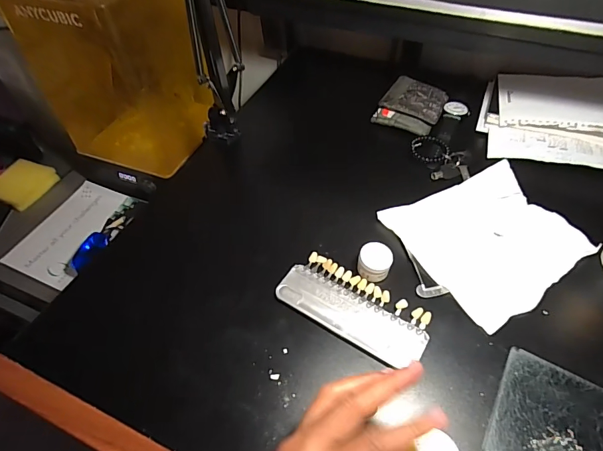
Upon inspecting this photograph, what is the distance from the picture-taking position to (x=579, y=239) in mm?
426

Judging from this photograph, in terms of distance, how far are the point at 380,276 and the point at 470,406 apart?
13.8 cm

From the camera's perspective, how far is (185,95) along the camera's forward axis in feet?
2.625

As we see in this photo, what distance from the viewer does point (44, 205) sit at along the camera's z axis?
74.9 cm

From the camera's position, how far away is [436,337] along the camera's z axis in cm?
37.0

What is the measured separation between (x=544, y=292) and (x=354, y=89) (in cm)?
52.4

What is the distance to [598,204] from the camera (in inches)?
18.88

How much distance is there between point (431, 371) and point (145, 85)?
21.04 inches

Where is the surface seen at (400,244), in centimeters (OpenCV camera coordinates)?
(11.1, 2.1, 43.6)

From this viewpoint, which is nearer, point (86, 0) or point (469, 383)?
point (469, 383)

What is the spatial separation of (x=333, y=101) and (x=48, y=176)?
1.939ft

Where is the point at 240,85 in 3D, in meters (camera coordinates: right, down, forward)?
(-0.121, -0.277, 0.767)

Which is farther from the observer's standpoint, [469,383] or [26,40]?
[26,40]

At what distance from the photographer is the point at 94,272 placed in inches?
17.52

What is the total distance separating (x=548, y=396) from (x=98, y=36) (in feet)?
2.140

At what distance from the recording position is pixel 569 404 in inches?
12.78

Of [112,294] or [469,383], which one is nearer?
[469,383]

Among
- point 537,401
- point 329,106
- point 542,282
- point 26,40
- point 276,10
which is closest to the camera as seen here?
point 537,401

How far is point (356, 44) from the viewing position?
709mm

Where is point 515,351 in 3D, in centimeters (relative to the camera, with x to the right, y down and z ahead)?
(19.7, 11.6, 35.8)

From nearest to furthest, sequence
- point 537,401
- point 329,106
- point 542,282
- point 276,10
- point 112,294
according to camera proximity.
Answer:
point 537,401, point 542,282, point 112,294, point 276,10, point 329,106

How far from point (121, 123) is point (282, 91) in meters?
0.305

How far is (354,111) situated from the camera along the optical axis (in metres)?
0.788
